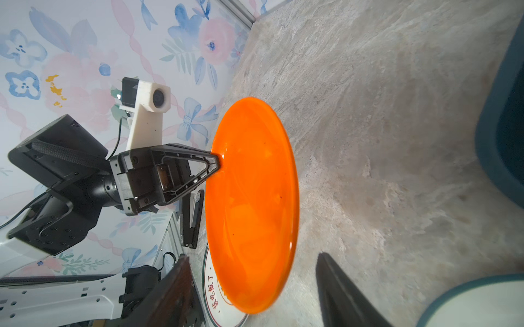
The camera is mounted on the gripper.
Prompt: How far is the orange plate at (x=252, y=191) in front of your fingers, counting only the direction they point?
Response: Roughly 68 millimeters ahead of the tips.

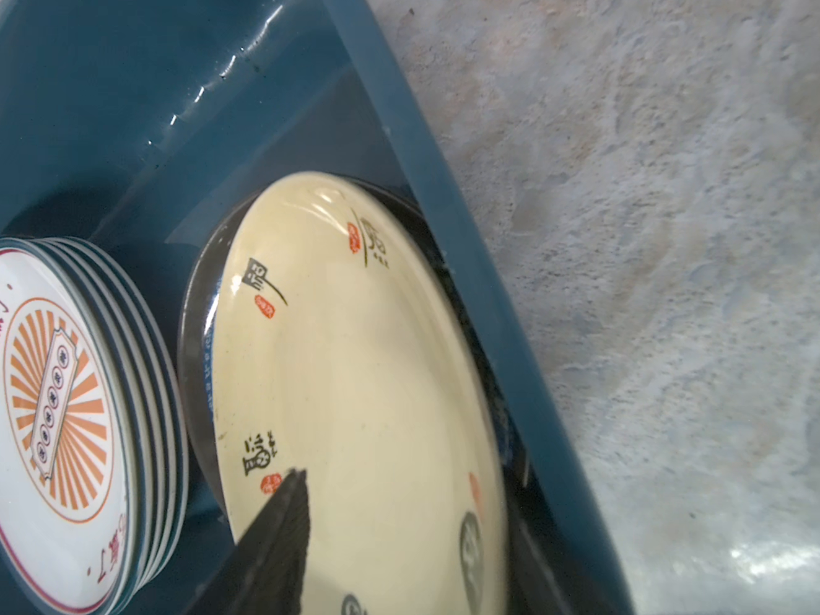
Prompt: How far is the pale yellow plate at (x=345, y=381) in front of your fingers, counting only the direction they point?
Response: Roughly 40 millimeters ahead of the tips.

